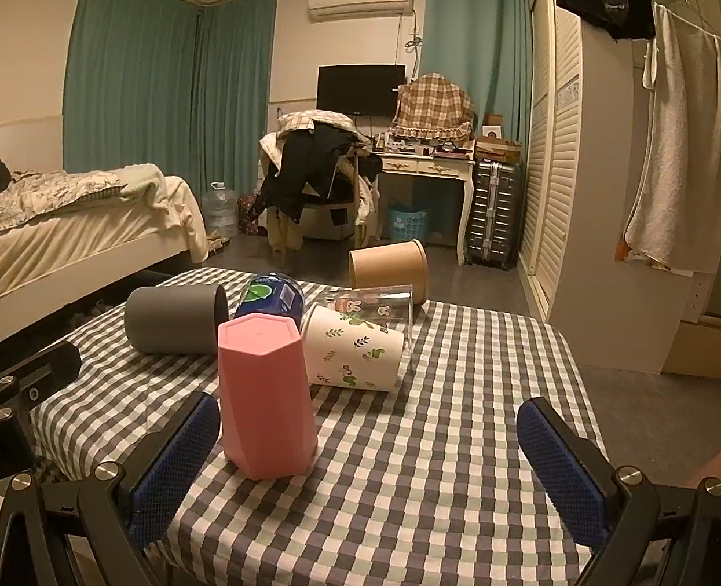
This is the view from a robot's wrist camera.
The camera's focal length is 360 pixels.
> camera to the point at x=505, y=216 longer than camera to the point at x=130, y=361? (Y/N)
Y
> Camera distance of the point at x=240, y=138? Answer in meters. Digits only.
3.12
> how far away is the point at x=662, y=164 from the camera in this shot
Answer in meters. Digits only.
0.82
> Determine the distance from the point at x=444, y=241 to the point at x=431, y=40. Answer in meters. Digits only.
1.64
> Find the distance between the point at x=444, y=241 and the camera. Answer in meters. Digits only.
2.68
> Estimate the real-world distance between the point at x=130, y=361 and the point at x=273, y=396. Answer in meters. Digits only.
0.23
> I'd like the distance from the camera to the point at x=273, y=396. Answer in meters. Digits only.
0.19
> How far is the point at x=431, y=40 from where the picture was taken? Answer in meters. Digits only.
2.24
